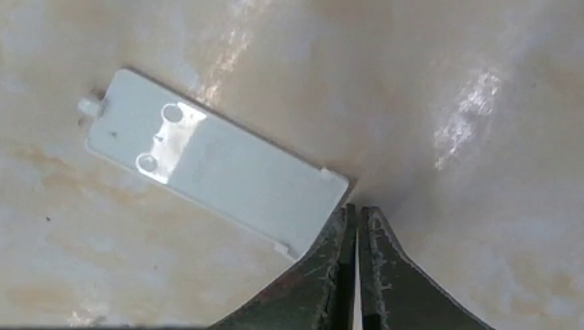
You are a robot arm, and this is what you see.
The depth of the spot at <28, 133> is 0.151 m.
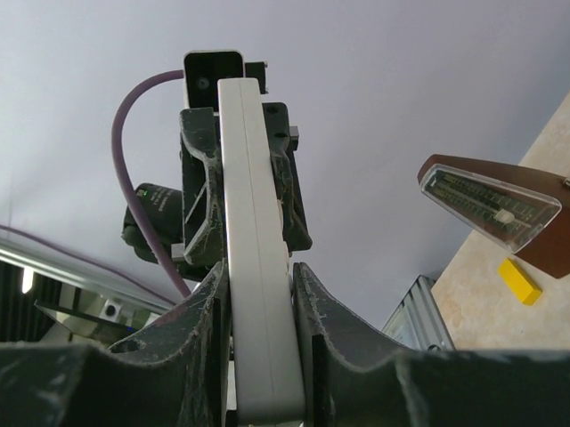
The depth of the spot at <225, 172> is 0.147 m.
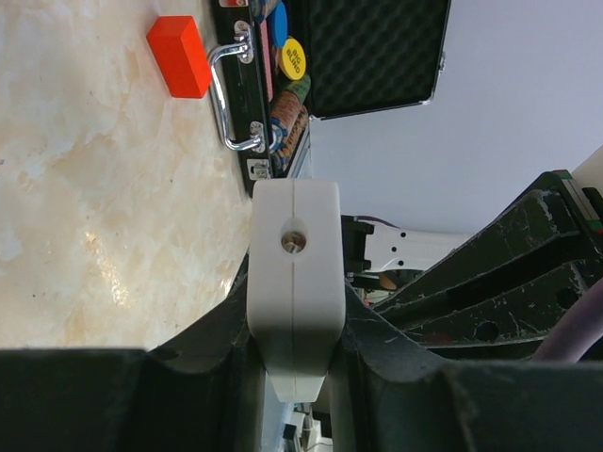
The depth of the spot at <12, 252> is 0.182 m.
